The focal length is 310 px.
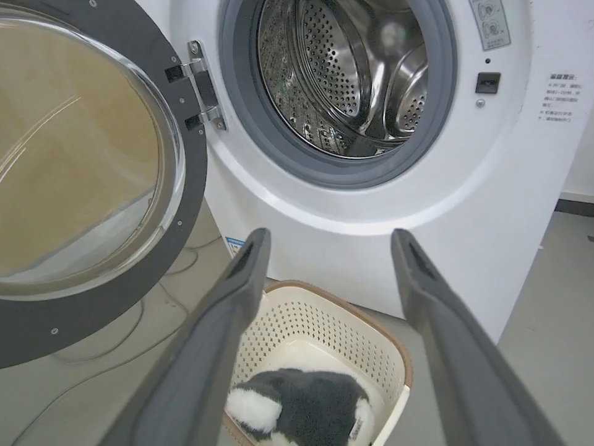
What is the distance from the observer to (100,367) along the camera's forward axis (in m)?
0.689

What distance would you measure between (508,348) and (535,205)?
1.138ft

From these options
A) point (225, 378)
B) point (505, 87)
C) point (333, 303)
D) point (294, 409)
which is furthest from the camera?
point (333, 303)

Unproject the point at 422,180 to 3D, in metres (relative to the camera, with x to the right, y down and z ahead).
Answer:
(0.175, -0.060, 0.411)

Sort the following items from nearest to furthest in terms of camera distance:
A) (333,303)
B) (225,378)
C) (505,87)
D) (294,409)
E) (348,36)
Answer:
(225,378) → (505,87) → (294,409) → (333,303) → (348,36)

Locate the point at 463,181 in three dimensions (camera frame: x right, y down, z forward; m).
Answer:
(0.217, -0.055, 0.378)

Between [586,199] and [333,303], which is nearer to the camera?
[333,303]

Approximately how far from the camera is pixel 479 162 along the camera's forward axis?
0.355 m

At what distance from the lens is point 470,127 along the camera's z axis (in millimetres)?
338

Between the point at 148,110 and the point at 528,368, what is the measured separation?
0.751 metres

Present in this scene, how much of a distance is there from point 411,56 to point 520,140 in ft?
1.411

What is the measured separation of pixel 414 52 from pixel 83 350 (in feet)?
3.269

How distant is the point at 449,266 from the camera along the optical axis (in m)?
0.455

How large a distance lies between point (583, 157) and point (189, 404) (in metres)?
0.964

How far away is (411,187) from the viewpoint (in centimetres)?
42.6

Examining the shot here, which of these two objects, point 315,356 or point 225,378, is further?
point 315,356

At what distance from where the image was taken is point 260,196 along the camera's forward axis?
1.914 feet

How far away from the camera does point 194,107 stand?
48.7 cm

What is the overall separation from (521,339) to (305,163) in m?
0.531

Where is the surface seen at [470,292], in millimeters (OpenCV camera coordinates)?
(278, 111, 467)

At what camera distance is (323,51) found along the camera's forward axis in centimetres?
73.5

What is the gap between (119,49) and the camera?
38.6cm

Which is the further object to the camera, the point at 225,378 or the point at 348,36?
the point at 348,36
